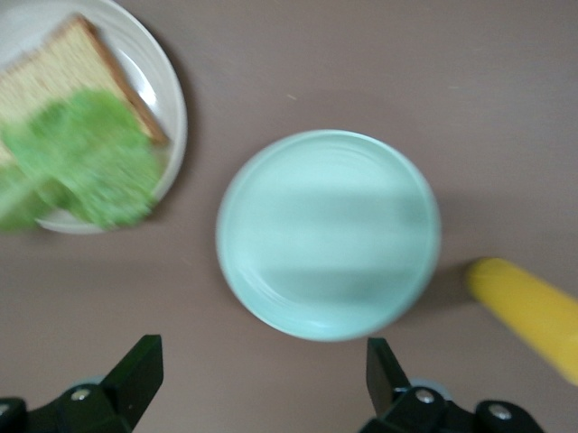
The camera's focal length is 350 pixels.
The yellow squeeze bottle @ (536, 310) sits 25.8 cm from the camera.
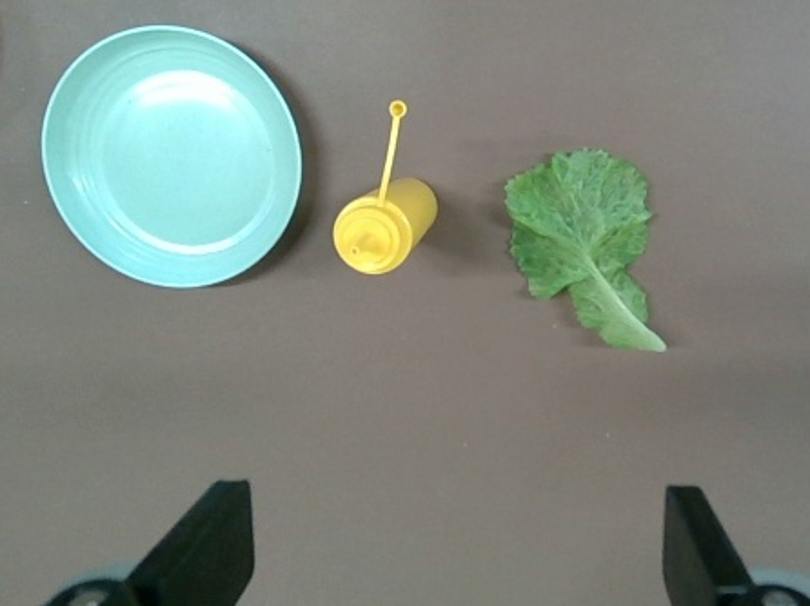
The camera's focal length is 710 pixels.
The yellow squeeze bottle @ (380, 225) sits 41.0 cm from the camera.
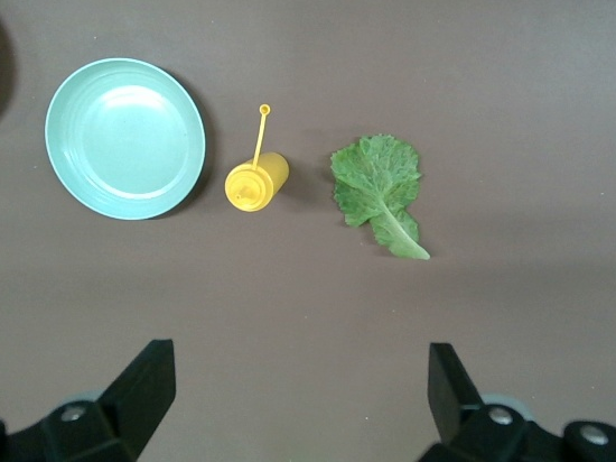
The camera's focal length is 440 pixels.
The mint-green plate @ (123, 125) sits 54.7 cm from the camera.
